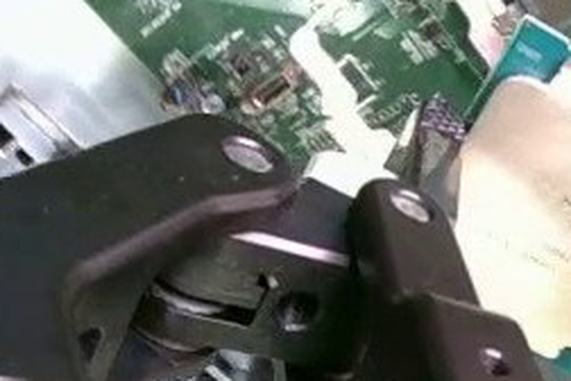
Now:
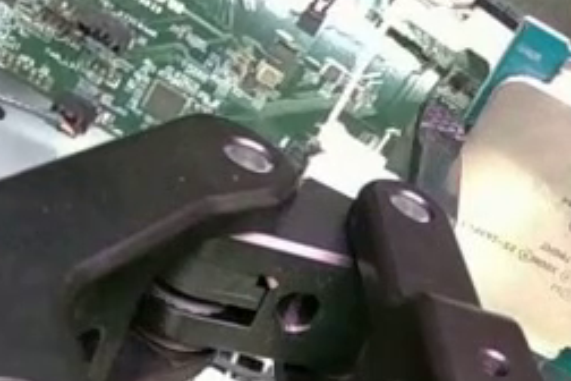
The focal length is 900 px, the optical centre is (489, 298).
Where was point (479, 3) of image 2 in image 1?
out of view
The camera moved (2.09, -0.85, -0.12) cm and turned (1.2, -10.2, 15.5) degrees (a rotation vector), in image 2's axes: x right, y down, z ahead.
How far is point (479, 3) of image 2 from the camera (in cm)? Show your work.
Same point in image 1: out of view, so can't triangulate
Estimated depth ≈ 27.5 cm
